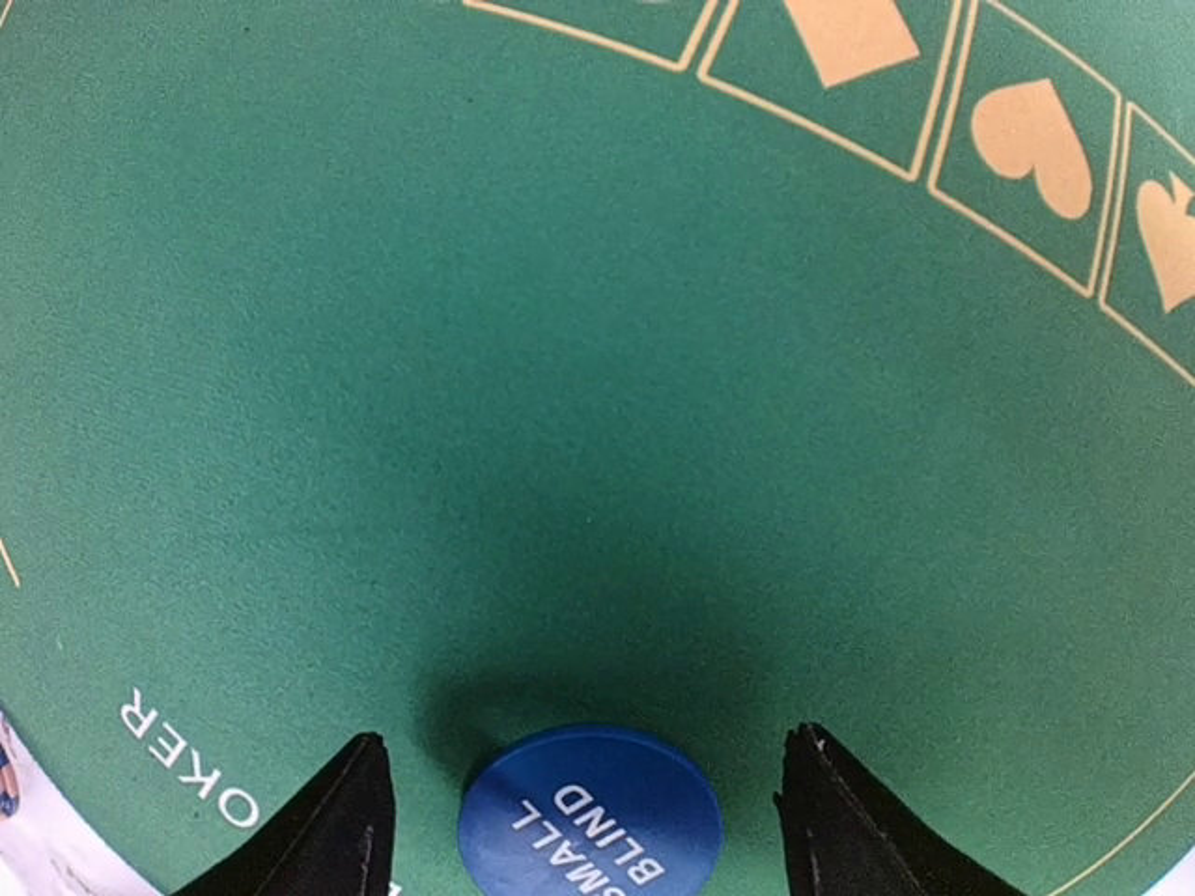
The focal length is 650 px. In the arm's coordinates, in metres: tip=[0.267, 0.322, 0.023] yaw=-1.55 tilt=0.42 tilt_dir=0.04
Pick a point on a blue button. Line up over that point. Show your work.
Blue button: pixel (589, 818)
Where the gripper would land: (589, 752)
Error right in the picture ≈ 0.000 m
Error up in the picture ≈ -0.014 m
Picture right, in the arm's axes = (cos(yaw), sin(yaw)) = (cos(-1.55), sin(-1.55)) = (0.021, -1.000)
Picture up, in the arm's axes = (-sin(yaw), cos(yaw)) = (1.000, 0.021)
Move = error right × picture right + error up × picture up = 0.000 × (0.021, -1.000) + (-0.014) × (1.000, 0.021) = (-0.014, 0.000) m
Goal = tip + move = (0.267, 0.322) + (-0.014, 0.000) = (0.253, 0.322) m
Length of the move = √((-0.014)² + 0.000²) = 0.014 m
Already lined up (within 0.02 m)? 0.014 < 0.02, so yes
